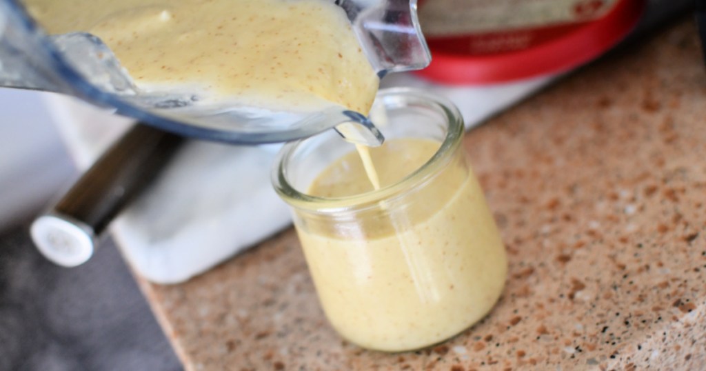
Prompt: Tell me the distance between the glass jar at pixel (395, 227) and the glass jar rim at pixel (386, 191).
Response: 1.5 cm.

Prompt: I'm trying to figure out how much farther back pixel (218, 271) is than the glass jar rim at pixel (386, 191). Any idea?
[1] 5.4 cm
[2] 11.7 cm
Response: [2] 11.7 cm

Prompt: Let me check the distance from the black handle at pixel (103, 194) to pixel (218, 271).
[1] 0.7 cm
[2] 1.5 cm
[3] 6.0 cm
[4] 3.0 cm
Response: [3] 6.0 cm

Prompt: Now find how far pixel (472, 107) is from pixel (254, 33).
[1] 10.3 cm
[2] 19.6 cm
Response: [2] 19.6 cm

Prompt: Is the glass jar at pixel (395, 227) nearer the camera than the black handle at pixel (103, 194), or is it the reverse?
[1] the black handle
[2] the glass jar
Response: [2] the glass jar

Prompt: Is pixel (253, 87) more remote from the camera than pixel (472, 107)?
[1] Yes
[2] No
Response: [2] No

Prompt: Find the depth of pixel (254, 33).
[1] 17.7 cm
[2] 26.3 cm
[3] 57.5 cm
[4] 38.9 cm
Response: [4] 38.9 cm

